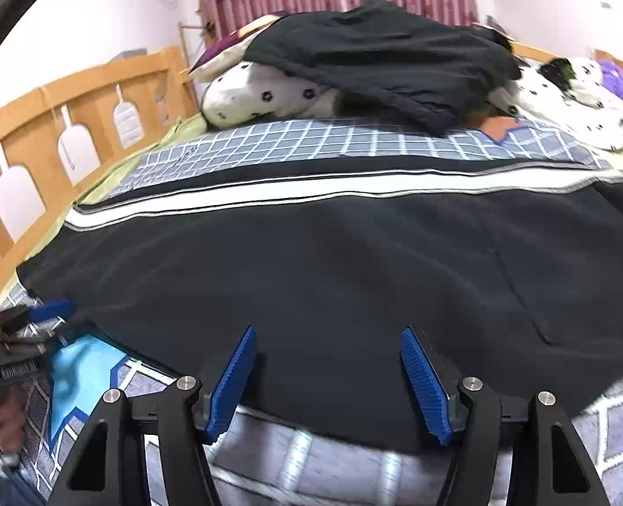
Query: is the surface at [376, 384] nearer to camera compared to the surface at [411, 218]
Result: yes
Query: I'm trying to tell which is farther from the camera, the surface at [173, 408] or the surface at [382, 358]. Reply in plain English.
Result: I think the surface at [382, 358].
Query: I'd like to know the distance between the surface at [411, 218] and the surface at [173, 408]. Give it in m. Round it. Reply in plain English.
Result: approx 0.19 metres
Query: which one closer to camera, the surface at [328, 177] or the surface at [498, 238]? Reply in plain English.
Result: The surface at [498, 238] is closest.
